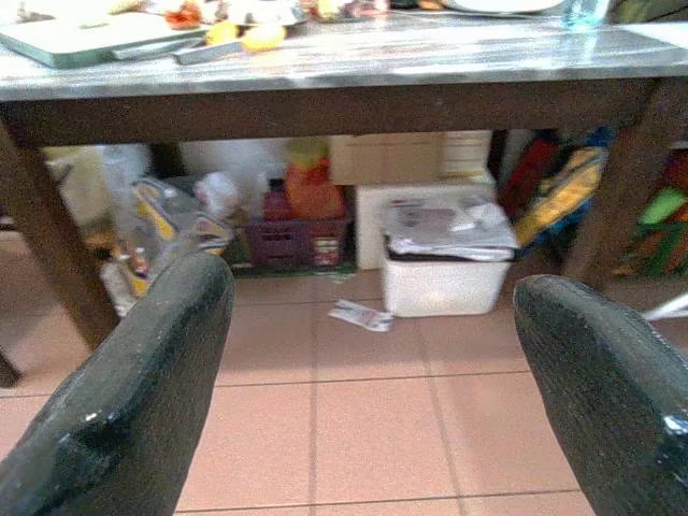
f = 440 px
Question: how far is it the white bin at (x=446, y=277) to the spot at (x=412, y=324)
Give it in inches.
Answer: Roughly 6.4 inches in a straight line.

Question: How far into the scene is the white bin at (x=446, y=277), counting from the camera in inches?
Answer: That's 41.5 inches.

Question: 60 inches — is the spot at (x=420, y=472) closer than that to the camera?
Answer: yes

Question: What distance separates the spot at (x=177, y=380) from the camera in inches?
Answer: About 2.7 inches from the camera.

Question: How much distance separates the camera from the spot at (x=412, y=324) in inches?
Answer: The spot at (x=412, y=324) sits about 44.6 inches away.

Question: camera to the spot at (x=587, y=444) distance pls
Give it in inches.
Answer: About 3.0 inches from the camera.

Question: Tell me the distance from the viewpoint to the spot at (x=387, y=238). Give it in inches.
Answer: 41.2 inches, roughly.

